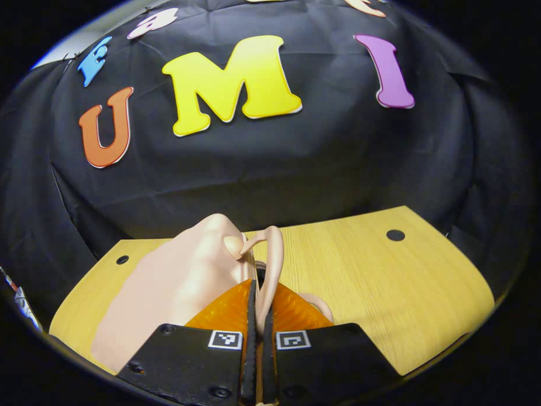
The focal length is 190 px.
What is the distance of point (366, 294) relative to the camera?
0.865 feet

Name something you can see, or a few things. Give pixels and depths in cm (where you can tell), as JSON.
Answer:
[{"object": "suitcase handle", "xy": [271, 265], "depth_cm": 11.0}, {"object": "table", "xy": [389, 288], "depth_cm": 25.9}, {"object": "lid", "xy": [171, 282]}]

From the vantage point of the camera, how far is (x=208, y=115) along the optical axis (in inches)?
15.46

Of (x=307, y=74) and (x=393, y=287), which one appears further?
(x=307, y=74)

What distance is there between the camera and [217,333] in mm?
64

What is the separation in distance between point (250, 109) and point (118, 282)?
2.010 ft

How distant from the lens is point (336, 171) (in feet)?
1.468

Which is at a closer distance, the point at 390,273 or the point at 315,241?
the point at 390,273

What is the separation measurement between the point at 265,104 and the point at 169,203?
1.333ft

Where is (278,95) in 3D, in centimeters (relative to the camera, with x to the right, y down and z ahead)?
(2.1, -28.7, 37.1)

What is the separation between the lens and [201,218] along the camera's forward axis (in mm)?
514

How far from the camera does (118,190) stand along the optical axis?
0.477 m

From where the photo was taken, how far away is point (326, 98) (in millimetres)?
369

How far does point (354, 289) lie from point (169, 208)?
534 millimetres

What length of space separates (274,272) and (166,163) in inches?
18.71

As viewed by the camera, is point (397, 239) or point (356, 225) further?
point (356, 225)

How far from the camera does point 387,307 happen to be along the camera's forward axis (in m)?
0.221

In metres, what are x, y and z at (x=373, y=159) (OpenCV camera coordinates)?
(0.276, -0.131, 0.432)
